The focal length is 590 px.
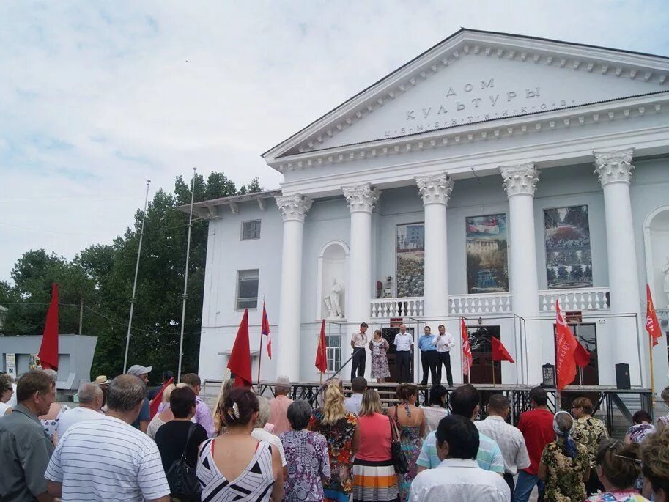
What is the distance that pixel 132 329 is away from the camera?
46193 mm

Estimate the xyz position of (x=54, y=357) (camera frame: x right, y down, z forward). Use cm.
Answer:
(-474, 181, 1018)

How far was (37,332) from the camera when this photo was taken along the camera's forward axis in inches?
2116

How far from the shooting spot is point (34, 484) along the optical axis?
4.65m

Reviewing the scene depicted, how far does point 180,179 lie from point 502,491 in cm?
5250

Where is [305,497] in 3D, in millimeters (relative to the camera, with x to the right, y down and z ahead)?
(-255, 2148, 5188)

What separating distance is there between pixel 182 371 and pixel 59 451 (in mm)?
47342

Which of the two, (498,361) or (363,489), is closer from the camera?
(363,489)

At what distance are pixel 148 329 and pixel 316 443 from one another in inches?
1744

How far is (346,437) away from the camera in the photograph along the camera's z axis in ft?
19.8

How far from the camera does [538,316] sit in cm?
1989

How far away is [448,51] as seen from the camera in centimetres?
2307

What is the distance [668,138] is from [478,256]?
7860 mm

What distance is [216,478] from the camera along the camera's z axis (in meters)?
4.05

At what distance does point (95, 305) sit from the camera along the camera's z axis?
182 feet

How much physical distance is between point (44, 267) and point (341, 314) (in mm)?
57395

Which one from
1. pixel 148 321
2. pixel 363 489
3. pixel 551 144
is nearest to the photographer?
pixel 363 489

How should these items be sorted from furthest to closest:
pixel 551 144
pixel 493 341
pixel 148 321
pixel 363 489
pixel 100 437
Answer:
1. pixel 148 321
2. pixel 551 144
3. pixel 493 341
4. pixel 363 489
5. pixel 100 437

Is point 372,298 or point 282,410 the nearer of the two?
point 282,410

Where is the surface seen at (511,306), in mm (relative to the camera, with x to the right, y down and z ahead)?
(6472, 2041, 21592)

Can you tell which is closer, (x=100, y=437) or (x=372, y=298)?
(x=100, y=437)

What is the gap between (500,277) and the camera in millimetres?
23092

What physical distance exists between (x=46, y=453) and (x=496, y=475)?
3.51 meters
